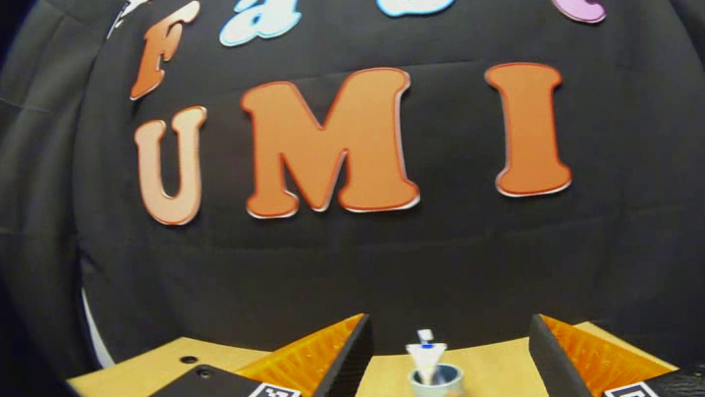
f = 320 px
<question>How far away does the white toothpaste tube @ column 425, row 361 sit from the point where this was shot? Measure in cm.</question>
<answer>40.5 cm</answer>
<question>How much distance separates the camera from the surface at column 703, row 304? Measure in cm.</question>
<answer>37.3 cm</answer>
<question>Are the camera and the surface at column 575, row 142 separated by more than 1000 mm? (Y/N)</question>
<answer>N</answer>
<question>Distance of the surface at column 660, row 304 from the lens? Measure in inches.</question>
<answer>18.4 in</answer>
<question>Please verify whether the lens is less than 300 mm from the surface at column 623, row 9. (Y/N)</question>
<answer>N</answer>
